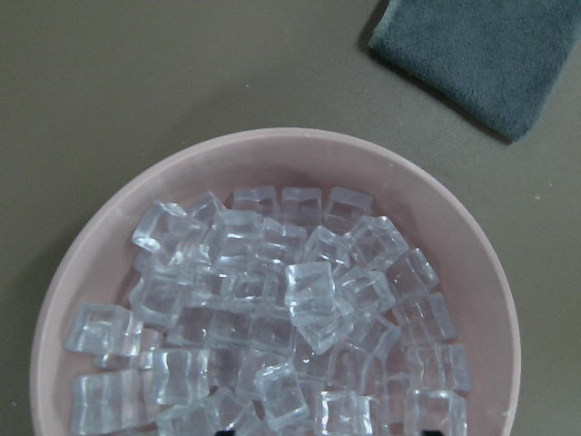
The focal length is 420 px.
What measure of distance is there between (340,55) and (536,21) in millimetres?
133

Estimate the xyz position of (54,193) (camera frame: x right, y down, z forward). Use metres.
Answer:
(-0.143, -0.014, 0.253)

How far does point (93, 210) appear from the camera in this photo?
0.255 meters

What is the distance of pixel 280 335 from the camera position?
0.217 metres

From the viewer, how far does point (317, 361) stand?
221mm

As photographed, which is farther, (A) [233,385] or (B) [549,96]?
(B) [549,96]

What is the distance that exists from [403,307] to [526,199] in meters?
0.136

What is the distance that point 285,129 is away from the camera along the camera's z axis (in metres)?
0.171

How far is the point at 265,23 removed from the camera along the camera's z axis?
26.6 cm

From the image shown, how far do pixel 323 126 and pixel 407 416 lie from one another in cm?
17.5

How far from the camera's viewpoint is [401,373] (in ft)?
0.743

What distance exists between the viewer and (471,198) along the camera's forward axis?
0.285 m

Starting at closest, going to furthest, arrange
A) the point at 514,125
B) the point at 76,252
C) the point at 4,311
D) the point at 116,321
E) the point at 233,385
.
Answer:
the point at 76,252 < the point at 116,321 < the point at 233,385 < the point at 4,311 < the point at 514,125

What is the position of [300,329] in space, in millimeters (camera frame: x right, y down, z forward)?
(5, 58, 217)

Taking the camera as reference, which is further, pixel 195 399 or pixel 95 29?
pixel 95 29

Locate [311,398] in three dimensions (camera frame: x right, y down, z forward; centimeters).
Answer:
(1.1, 9.4, 21.8)

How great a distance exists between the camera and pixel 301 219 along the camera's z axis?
9.00 inches

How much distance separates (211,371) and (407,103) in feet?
0.669

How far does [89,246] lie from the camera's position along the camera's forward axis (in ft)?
0.538

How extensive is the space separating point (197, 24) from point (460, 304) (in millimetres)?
224

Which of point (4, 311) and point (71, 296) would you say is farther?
point (4, 311)

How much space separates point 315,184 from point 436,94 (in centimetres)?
12.1

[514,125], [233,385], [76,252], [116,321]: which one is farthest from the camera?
[514,125]
